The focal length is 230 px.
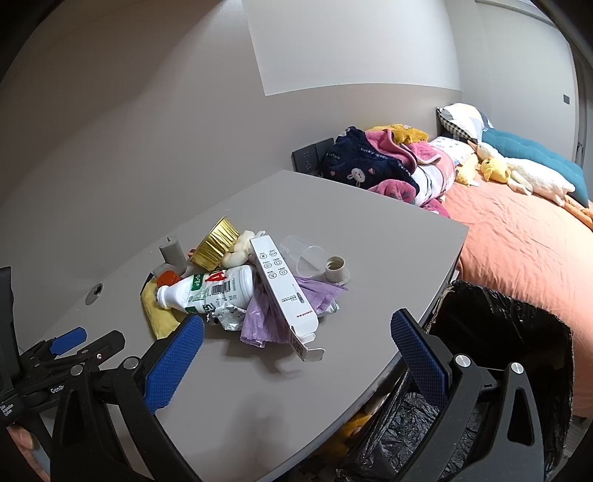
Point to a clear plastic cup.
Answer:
[304, 255]

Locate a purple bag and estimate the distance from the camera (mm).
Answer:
(267, 315), 222 mm

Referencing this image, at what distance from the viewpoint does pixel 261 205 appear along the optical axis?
0.466 meters

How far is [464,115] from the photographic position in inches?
44.16

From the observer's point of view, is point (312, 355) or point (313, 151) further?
point (313, 151)

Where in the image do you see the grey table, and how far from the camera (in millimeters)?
(370, 219), 357 millimeters

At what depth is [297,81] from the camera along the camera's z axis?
20.06 inches

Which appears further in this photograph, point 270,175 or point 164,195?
point 270,175

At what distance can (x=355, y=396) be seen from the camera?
6.52 inches

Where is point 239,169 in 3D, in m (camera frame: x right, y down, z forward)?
(-0.144, -0.199, 0.530)

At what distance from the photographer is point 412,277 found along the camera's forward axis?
251mm

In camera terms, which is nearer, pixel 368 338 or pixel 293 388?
pixel 293 388

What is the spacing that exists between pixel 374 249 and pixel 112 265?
0.539m

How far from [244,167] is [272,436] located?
0.549 meters

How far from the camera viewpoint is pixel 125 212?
38.2cm

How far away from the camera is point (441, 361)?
63 mm

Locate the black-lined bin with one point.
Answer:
(500, 333)

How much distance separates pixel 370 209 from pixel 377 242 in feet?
0.302

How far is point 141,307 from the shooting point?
11.70 inches

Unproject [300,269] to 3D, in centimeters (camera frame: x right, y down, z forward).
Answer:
(0.5, 2.6, 30.2)

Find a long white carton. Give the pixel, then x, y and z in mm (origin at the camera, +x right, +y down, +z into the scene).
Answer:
(285, 292), at (-11, 41, 213)

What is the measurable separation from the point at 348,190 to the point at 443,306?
0.294 m
